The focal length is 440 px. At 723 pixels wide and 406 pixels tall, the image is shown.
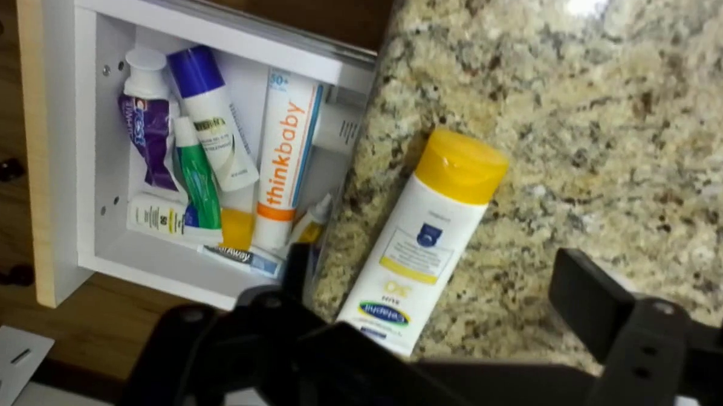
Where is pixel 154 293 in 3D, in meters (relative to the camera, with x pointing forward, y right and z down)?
(1.492, -0.704, 0.310)

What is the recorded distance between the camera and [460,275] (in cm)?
29.2

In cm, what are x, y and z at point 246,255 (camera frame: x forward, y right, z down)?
(44.3, -11.6, 5.3)

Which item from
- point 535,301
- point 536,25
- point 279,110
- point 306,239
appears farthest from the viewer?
point 306,239

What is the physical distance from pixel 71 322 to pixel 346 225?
1.72m

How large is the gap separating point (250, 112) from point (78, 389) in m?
1.74

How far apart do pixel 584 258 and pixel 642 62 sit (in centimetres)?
13.9

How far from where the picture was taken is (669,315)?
0.372ft

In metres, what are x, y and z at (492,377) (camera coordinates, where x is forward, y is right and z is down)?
(0.092, 0.027, 0.036)

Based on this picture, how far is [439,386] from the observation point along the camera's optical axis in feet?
0.26

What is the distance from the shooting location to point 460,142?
0.775 feet

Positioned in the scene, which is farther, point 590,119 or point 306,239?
point 306,239

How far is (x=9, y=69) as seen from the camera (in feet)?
3.96

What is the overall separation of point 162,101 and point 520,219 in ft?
0.97

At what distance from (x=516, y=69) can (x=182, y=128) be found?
0.883 ft

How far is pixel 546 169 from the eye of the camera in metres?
0.26

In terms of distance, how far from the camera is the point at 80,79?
33.6 cm

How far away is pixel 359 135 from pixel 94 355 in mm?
1813

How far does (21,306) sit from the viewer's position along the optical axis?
157.3cm

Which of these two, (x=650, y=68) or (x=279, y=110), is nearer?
(x=650, y=68)

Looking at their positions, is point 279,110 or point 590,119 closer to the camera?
point 590,119

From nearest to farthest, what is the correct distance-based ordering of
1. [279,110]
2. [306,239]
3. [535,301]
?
1. [535,301]
2. [279,110]
3. [306,239]

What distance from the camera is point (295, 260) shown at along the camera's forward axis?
141mm
